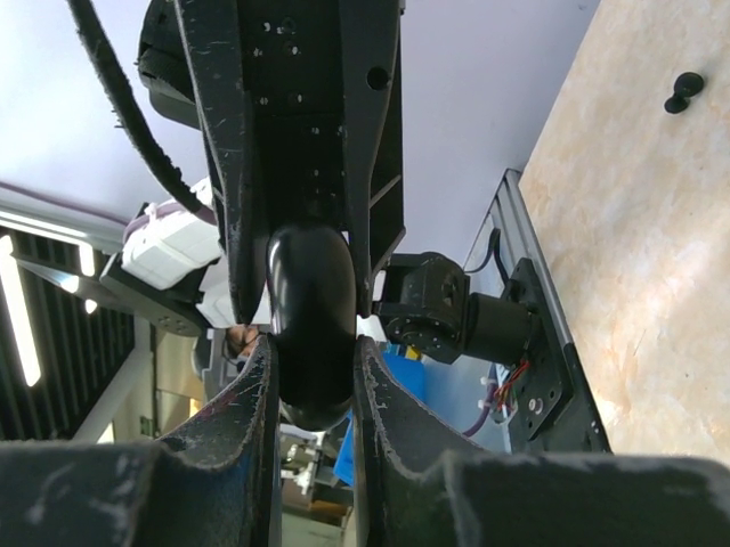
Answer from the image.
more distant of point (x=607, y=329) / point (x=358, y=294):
point (x=607, y=329)
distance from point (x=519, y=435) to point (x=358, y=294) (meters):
0.37
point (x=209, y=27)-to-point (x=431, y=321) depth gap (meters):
0.27
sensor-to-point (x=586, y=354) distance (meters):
0.39
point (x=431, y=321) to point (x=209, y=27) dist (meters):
0.32
